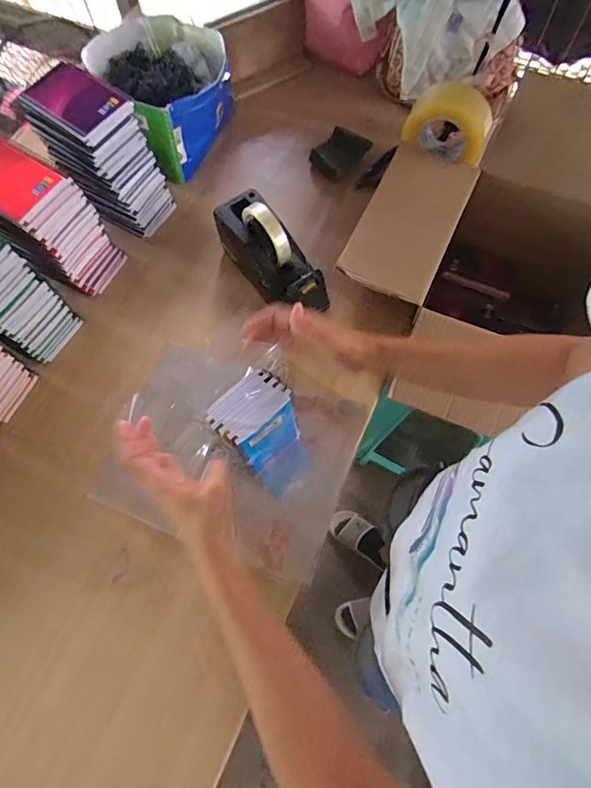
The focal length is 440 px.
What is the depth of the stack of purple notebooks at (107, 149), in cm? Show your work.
Endpoints: (42, 75), (168, 218)
Actual size ≈ 29.8 cm
Apparent size = √((168 - 42)² + (218 - 75)²) = 191 px
Depth = focal length × actual size / apparent size = 440 × 29.8 / 191 = 68.6 cm
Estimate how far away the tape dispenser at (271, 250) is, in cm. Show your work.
Endpoints: (232, 198), (322, 312)
Actual size ≈ 21.4 cm
Apparent size = √((322 - 232)² + (312 - 198)²) = 145 px
Depth = focal length × actual size / apparent size = 440 × 21.4 / 145 = 64.9 cm
